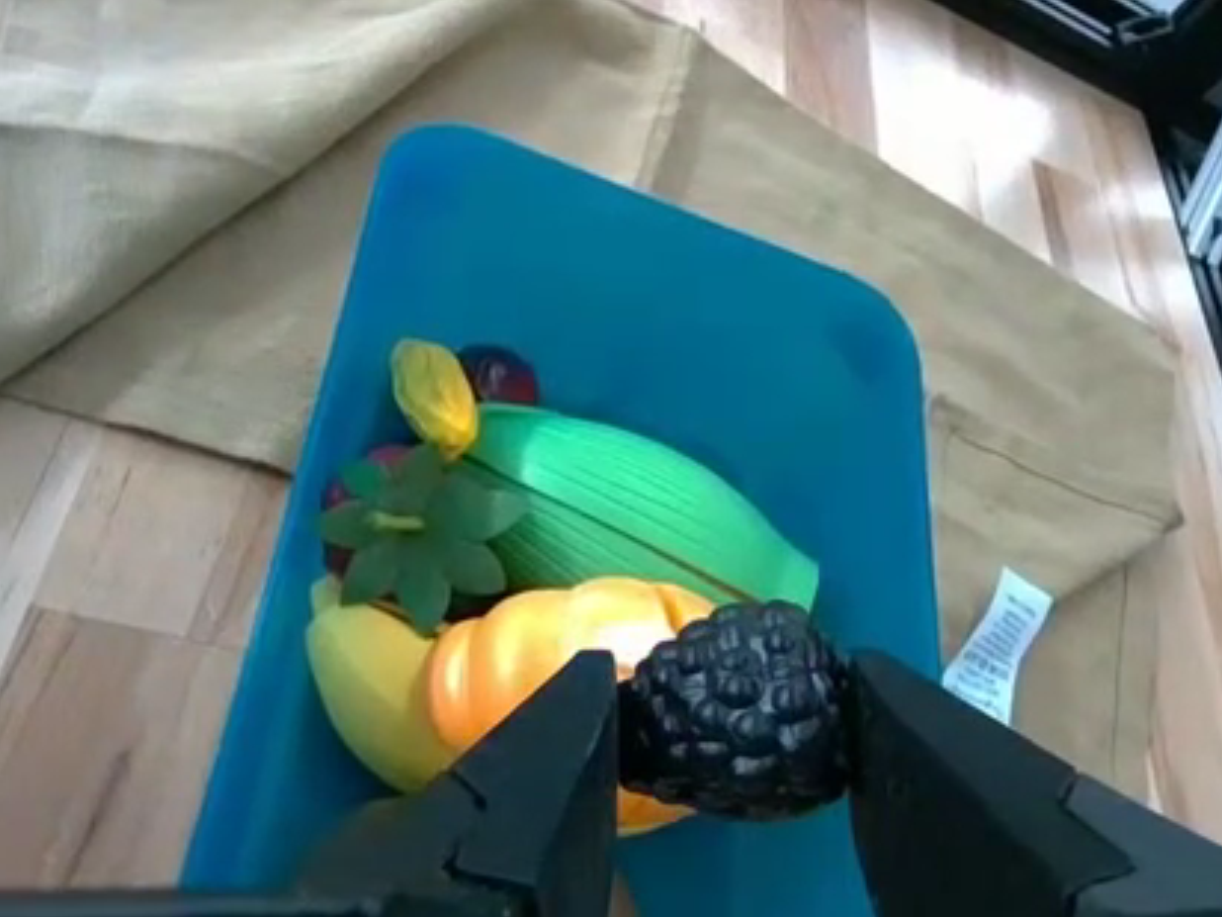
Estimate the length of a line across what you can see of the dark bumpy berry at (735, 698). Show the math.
Actual span ≈ 2.3 cm
Endpoints: (735, 603), (735, 817)
Span in the image = 817 − 603 = 214 px
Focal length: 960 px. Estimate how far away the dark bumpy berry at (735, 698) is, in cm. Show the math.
Distance from the camera = focal length × actual span ÷ span in the image = 960 × 2.3 ÷ 214 = 10.3 cm
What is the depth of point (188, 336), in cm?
22.5
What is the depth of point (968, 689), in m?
0.28
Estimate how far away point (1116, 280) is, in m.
0.43
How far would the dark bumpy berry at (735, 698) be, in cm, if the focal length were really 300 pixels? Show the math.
Distance from the camera = focal length × actual span ÷ span in the image = 300 × 2.3 ÷ 214 = 3.2 cm
